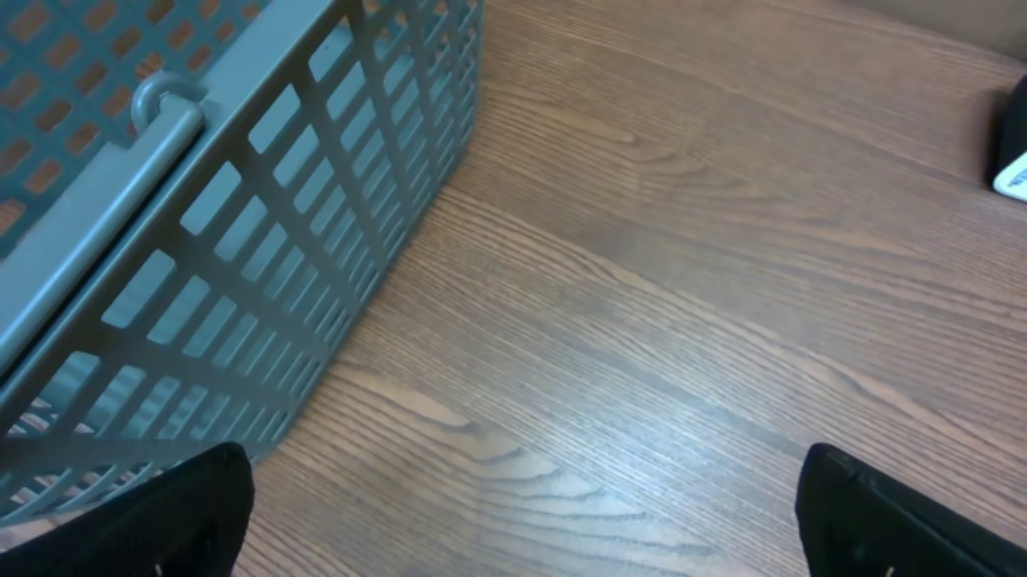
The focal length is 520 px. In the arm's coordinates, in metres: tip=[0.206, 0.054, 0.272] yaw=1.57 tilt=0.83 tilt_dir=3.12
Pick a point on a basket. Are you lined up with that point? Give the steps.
Basket: at (198, 265)
Going straight down, the gripper lands at: (501, 488)
Error right in the image ≈ -0.107 m
Error up in the image ≈ 0.069 m
Image right, in the arm's axes = (cos(yaw), sin(yaw)) = (cos(1.57), sin(1.57)) = (0.001, 1.000)
Image up, in the arm's axes = (-sin(yaw), cos(yaw)) = (-1.000, 0.001)
Move = error right × image right + error up × image up = -0.107 × (0.001, 1.000) + 0.069 × (-1.000, 0.001) = (-0.069, -0.107) m
New position = tip + move = (0.206, 0.054) + (-0.069, -0.107) = (0.137, -0.053) m
Distance to move = √((-0.069)² + (-0.107)²) = 0.127 m
Lined up (within 0.02 m)? 0.127 ≥ 0.02, so no
